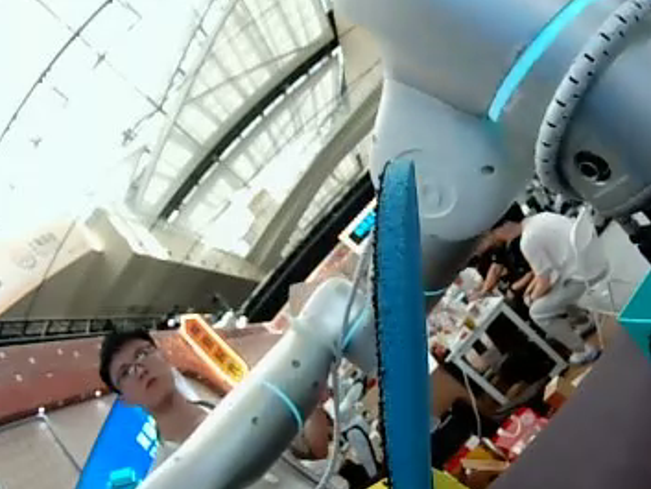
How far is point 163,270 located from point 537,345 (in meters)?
5.372

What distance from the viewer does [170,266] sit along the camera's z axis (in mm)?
5923

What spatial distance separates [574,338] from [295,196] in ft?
19.532

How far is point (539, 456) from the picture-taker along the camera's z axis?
0.668m

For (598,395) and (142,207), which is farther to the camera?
(142,207)

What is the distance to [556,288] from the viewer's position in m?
2.093

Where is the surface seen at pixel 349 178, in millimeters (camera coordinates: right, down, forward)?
(445, -1350, 7840)

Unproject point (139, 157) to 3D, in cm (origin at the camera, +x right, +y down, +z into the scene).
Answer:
(-285.8, -141.8, 535.0)

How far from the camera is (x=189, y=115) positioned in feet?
18.381

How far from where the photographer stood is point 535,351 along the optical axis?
2335 mm

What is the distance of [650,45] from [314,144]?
7444 mm

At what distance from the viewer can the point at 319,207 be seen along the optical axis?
793.9cm

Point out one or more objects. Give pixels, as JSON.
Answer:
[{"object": "black insole", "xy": [402, 393]}]

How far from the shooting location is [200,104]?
5.595m

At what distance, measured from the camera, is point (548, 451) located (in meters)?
0.656

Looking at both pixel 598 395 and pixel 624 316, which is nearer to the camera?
pixel 624 316

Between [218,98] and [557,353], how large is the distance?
5802 millimetres

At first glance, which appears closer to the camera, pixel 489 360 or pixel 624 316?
pixel 624 316
